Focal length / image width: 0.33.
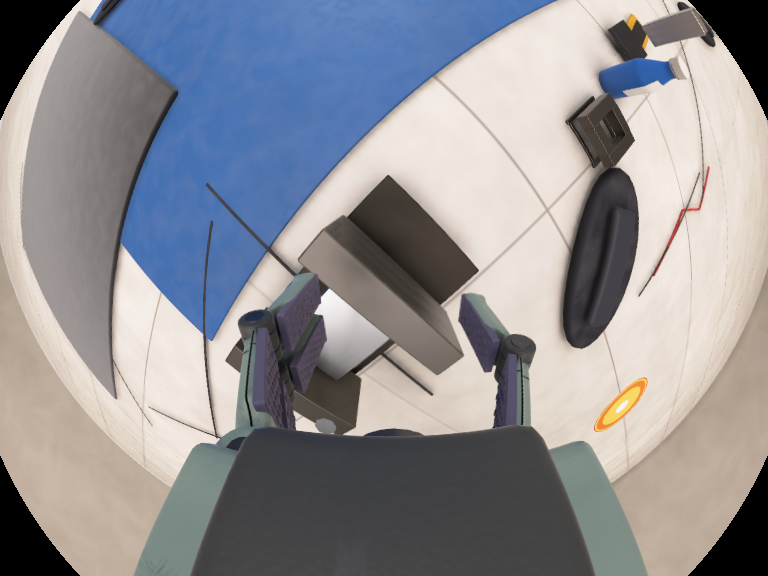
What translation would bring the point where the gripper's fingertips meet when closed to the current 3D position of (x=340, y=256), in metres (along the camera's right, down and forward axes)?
(-0.037, -0.041, 0.056)

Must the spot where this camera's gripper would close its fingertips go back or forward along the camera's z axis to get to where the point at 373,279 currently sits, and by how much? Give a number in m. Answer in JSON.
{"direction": "forward", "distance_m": 0.063}

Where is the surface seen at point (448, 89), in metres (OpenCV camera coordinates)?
(0.087, -0.269, 0.260)

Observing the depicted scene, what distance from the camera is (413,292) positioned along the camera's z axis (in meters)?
0.245

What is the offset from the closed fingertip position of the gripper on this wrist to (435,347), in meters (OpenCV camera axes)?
(0.043, 0.037, 0.089)

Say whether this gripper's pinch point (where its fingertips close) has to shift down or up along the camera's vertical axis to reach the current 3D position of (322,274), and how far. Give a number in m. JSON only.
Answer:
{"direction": "up", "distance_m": 0.028}

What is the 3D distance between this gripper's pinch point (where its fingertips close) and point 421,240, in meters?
0.174

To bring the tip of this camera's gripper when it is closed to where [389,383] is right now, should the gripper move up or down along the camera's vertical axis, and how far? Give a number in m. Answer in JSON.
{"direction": "down", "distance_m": 0.164}

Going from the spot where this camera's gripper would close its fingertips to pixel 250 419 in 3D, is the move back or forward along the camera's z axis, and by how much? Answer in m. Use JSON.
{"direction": "back", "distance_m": 0.081}

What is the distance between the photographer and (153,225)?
1.064 ft

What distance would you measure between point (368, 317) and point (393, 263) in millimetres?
82

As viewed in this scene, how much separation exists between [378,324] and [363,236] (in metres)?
0.096

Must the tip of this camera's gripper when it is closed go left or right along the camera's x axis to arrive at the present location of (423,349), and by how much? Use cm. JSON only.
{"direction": "right", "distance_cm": 3.2}

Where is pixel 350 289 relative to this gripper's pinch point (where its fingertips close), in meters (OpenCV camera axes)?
(-0.030, -0.016, 0.067)

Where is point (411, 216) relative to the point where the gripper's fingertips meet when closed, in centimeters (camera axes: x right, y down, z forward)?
(2.7, -9.7, 14.2)

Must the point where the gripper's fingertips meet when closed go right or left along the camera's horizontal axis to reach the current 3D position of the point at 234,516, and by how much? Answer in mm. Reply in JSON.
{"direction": "left", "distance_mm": 16}

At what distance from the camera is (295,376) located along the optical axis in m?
0.105

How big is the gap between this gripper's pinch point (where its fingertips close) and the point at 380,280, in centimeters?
6.9

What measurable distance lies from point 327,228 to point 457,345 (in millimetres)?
158

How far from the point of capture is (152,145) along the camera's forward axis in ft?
0.866
